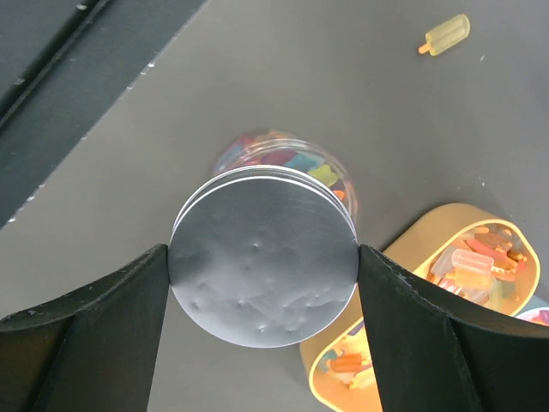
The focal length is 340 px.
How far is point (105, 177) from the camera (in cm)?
20.9
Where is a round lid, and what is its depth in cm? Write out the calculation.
Position in the image: (263, 252)
Edge pixels: (168, 256), (358, 256)
Size in the image = 358 − 168 = 190 px
Actual size ≈ 7.8 cm
Distance from the camera = focal length × actual size ÷ size in the image = 340 × 7.8 ÷ 190 = 14.0 cm
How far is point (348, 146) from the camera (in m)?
0.230
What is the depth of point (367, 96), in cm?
22.0
